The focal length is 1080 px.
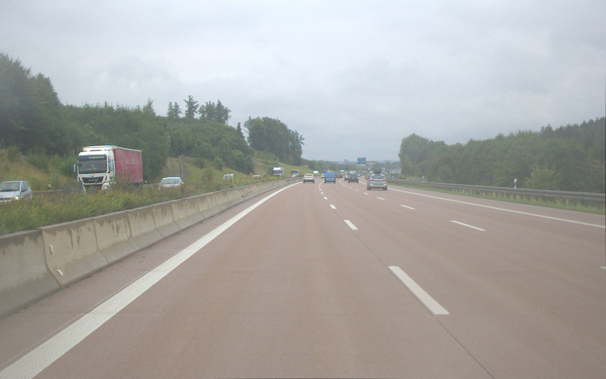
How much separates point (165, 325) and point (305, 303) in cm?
236

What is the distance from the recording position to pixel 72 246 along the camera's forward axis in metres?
14.9

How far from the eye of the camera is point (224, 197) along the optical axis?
41.3 meters

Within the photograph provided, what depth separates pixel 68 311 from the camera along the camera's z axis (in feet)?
38.5

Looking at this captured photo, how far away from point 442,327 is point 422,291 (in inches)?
133

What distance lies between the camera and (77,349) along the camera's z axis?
927 cm

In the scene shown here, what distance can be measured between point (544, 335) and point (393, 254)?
9.80m

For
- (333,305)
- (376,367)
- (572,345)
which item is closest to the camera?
(376,367)

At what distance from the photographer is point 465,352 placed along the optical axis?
30.4 feet

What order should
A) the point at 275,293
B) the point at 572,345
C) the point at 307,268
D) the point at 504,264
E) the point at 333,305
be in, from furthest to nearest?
the point at 504,264 > the point at 307,268 > the point at 275,293 > the point at 333,305 > the point at 572,345

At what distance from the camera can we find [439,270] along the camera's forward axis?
1664 cm

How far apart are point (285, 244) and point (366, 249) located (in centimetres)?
226

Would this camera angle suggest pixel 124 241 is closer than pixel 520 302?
No

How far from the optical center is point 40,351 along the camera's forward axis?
923 centimetres

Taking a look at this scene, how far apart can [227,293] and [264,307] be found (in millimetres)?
1358

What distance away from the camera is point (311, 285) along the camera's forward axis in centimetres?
1472

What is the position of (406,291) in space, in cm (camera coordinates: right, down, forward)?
(137, 136, 1403)

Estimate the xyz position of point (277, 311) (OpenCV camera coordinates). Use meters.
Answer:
(-0.25, 1.37, 11.88)

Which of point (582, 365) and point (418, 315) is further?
point (418, 315)

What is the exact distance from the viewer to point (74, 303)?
40.8ft

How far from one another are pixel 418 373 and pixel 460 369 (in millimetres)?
466

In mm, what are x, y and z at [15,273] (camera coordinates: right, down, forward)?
(-3156, 962, 11944)

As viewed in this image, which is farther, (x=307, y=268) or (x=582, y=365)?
(x=307, y=268)
